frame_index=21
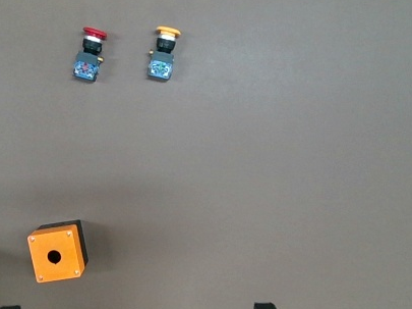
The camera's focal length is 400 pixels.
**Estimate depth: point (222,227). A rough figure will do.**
approximately 67 cm

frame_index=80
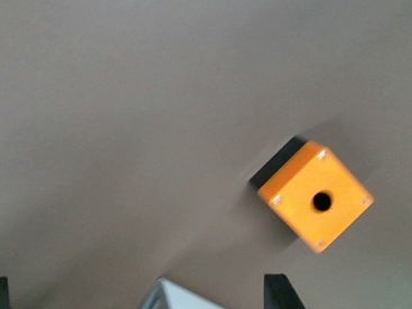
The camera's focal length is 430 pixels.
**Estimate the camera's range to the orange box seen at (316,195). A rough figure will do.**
approximately 43 cm

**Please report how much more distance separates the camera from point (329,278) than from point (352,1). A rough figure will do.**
approximately 7 cm

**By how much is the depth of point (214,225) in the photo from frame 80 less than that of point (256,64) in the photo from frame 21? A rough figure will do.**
18 cm

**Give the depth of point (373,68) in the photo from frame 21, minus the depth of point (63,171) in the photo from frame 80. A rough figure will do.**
25 cm

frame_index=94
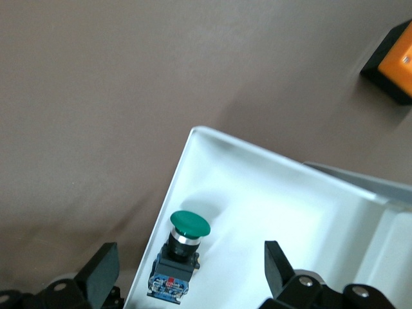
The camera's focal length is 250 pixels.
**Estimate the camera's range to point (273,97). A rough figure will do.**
approximately 32 cm

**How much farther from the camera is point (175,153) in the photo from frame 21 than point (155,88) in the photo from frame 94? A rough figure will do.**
35 cm

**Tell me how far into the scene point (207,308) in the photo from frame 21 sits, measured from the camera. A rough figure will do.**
approximately 69 cm

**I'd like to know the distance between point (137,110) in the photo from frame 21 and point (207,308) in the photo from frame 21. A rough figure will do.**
approximately 36 cm

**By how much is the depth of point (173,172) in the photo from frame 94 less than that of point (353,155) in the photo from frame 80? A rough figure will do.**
17 cm

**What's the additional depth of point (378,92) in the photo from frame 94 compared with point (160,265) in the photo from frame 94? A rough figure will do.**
approximately 10 cm

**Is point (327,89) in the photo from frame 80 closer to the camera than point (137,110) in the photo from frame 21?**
yes

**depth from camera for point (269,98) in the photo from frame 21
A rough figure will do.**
approximately 66 cm

